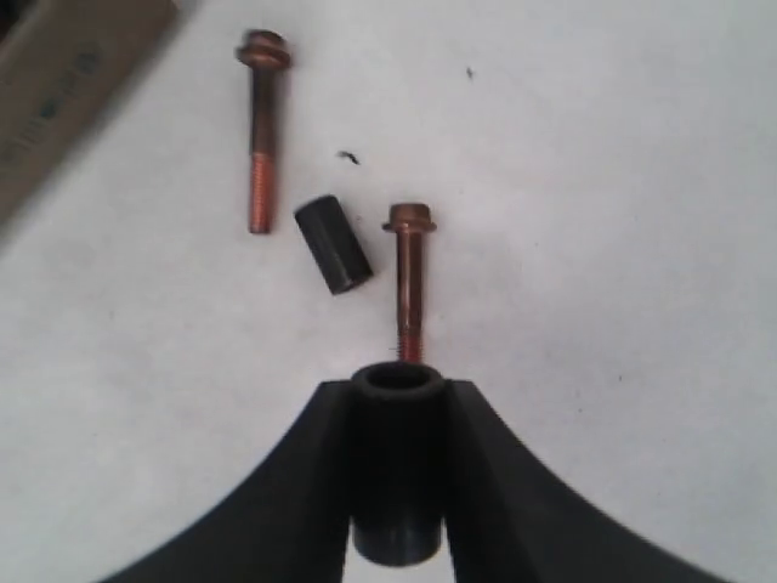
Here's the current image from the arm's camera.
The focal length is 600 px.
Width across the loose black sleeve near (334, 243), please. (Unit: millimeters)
17 mm
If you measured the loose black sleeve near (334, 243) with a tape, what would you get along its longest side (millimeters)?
34 mm
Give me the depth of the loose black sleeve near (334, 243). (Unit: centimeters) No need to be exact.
21 cm
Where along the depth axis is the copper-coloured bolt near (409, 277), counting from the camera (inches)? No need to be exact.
8 in
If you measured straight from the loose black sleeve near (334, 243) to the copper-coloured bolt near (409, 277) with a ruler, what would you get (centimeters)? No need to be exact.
3 cm
